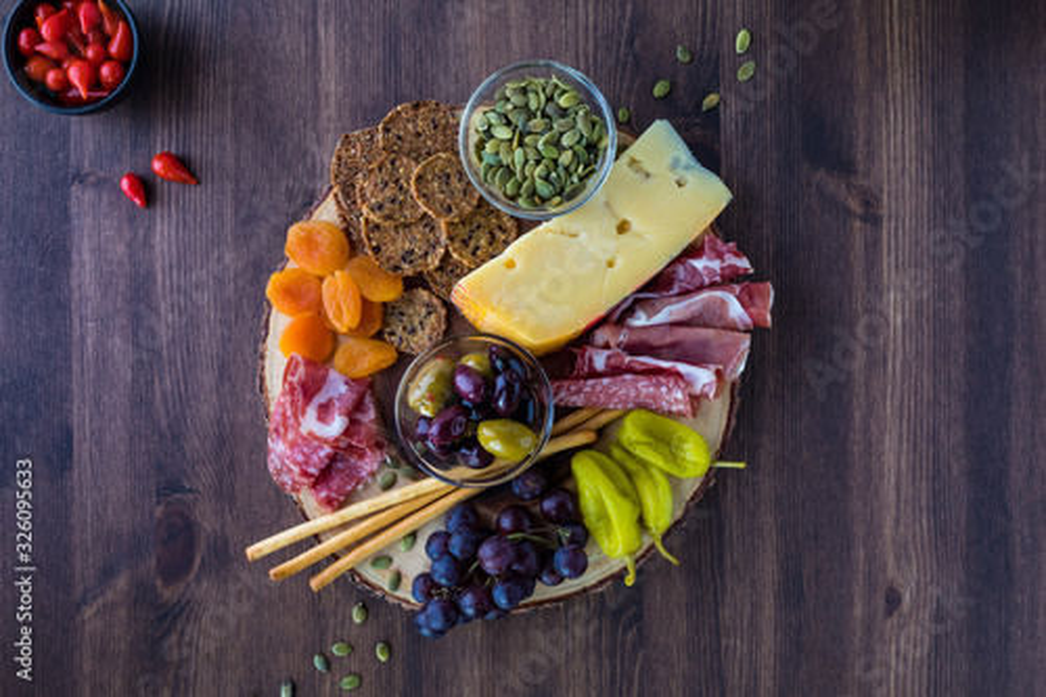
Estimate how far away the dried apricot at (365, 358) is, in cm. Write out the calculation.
Edges: (333, 357), (396, 360)
True size ≈ 4.0 cm
Apparent size = √((396 − 333)² + (360 − 357)²) = 63 px
Focal length ≈ 1310 px
Depth = focal length × true size / apparent size = 1310 × 4.0 / 63 = 83.2 cm
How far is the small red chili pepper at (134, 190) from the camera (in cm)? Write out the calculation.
Edges: (123, 175), (146, 205)
True size ≈ 2.5 cm
Apparent size = √((146 − 123)² + (205 − 175)²) = 38 px
Depth = focal length × true size / apparent size = 1310 × 2.5 / 38 = 86.2 cm
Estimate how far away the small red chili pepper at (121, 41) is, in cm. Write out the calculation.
Edges: (125, 21), (114, 60)
True size ≈ 2.6 cm
Apparent size = √((125 − 114)² + (60 − 21)²) = 41 px
Depth = focal length × true size / apparent size = 1310 × 2.6 / 41 = 83.1 cm
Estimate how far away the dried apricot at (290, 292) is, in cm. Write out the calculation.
Edges: (265, 292), (321, 292)
True size ≈ 3.5 cm
Apparent size = 321 − 265 = 56 px
Depth = focal length × true size / apparent size = 1310 × 3.5 / 56 = 81.9 cm
